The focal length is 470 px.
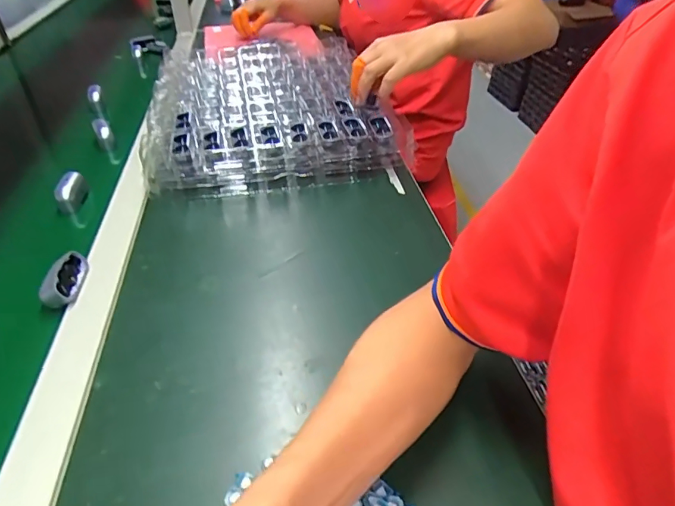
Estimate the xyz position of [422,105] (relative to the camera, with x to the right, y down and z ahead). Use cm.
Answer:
(16.9, -29.4, 93.1)

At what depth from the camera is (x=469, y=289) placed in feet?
0.925

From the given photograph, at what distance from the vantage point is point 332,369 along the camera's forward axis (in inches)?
15.24

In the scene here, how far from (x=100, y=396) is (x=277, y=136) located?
38.0 cm

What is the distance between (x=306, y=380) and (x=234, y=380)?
0.058 m

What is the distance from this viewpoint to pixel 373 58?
0.618 meters

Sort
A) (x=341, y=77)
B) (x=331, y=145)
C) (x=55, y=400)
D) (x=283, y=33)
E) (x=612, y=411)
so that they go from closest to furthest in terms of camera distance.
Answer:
(x=612, y=411)
(x=55, y=400)
(x=331, y=145)
(x=341, y=77)
(x=283, y=33)

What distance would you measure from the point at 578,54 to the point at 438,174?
1747 mm

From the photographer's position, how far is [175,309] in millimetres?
441

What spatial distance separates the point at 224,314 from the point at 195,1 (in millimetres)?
1425

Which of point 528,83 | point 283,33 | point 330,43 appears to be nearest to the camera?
point 330,43

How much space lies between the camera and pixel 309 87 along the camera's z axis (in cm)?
77.1

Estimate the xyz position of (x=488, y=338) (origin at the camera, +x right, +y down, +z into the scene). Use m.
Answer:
(0.094, 0.053, 0.289)

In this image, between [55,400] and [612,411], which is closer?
[612,411]

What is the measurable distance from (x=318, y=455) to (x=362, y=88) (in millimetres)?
512

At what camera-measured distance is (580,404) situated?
0.241 meters

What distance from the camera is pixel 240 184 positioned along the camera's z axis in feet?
1.928

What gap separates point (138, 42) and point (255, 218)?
738 millimetres

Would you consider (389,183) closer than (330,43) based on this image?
Yes

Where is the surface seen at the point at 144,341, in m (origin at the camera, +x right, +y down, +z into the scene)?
(-0.168, 0.078, 0.407)

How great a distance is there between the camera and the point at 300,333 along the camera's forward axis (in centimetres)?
41.5

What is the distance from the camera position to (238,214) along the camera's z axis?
1.896 feet

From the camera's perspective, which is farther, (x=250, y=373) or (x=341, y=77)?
(x=341, y=77)
